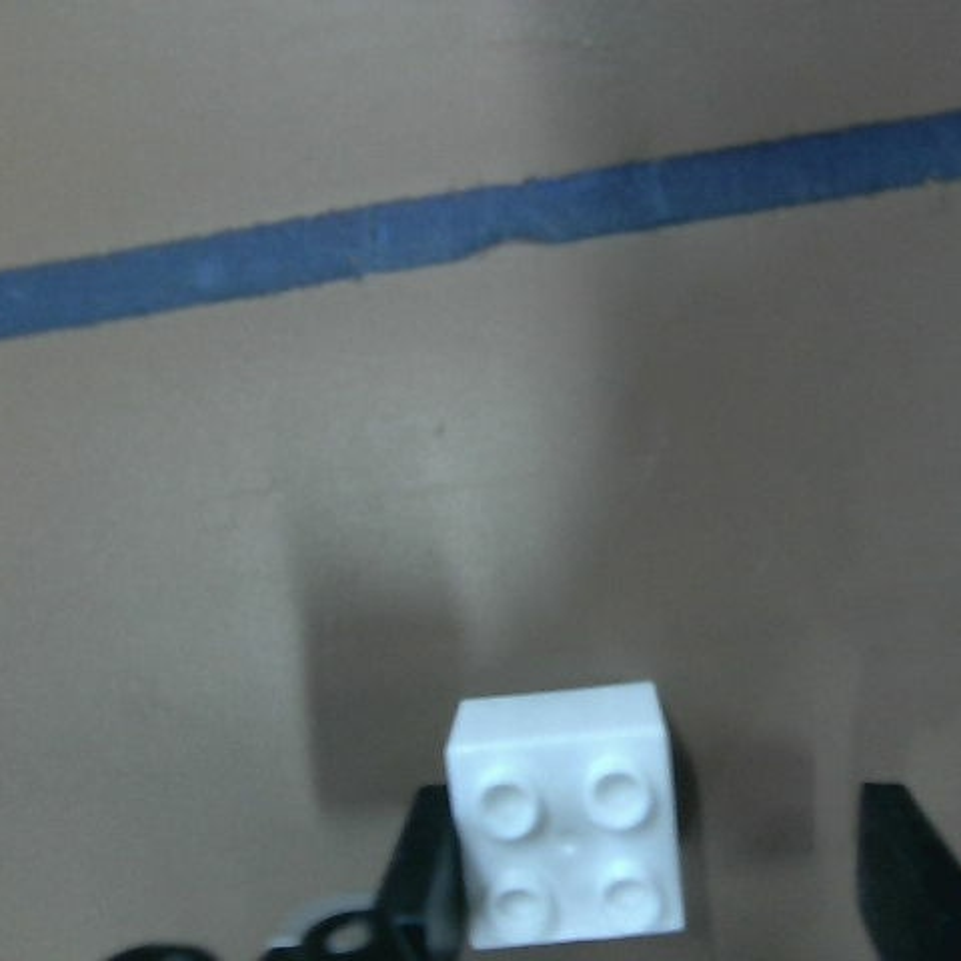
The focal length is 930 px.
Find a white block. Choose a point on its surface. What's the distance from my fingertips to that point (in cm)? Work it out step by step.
Where the fingertips would meet: at (669, 817), depth: about 16.0 cm
White block: at (559, 775), depth: about 14.2 cm
Ahead = object depth - fingertip depth = 14.2 - 16.0 = -1.8 cm
Right of the fingertips: about -1.8 cm
Down from the fingertips: about -1.3 cm
Straight-line distance = sqrt(ahead^2 + right^2 + down^2) = sqrt((-1.8)^2 + (-1.8)^2 + (-1.3)^2) = 2.9 cm
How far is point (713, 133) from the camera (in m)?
0.149
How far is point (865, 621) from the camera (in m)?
0.161
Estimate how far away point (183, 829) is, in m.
0.163
